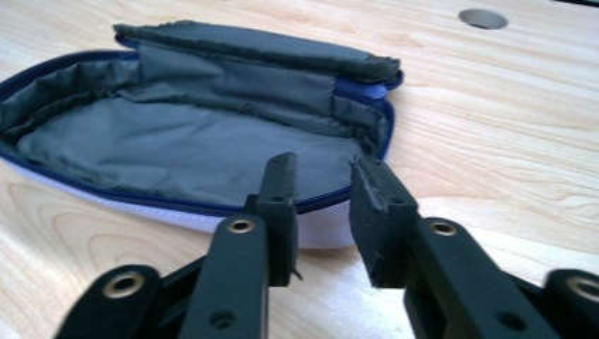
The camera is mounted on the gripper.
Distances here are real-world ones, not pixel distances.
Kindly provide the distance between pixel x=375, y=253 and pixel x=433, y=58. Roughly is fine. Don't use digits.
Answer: Twenty-five centimetres
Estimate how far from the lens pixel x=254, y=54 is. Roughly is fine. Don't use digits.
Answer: Twenty centimetres
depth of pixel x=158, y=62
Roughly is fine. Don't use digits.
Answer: Twenty-two centimetres
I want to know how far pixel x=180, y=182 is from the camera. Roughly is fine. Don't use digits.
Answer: Eighteen centimetres
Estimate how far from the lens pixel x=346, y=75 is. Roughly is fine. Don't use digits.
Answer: Nineteen centimetres
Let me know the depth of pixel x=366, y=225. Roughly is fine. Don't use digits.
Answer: Nine centimetres
